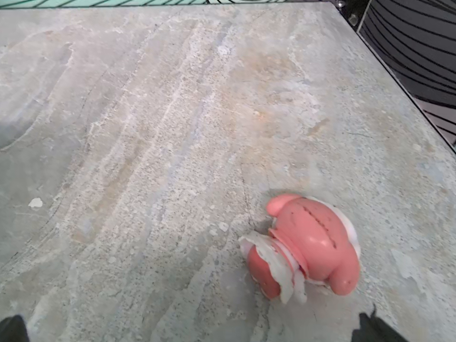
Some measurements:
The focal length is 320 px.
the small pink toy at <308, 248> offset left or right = right 6.2 centimeters
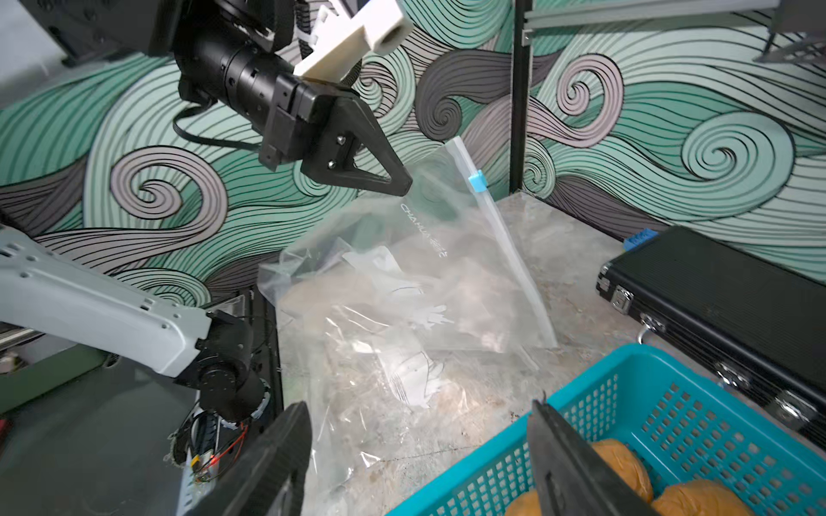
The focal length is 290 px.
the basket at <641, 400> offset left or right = right 25.4 centimeters
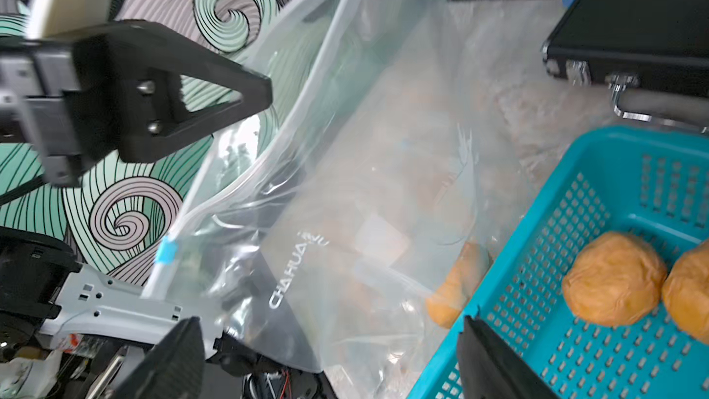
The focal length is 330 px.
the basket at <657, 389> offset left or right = right 28.2 centimeters
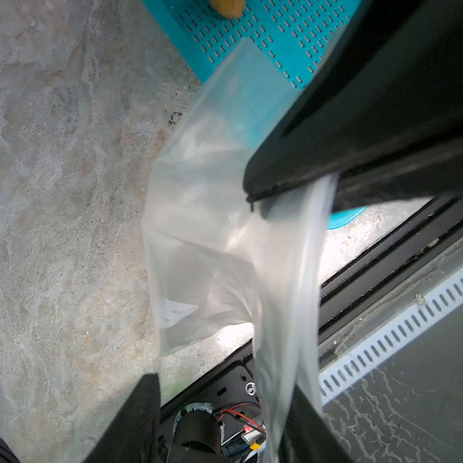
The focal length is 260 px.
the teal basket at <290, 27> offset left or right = right 9.8 centimeters
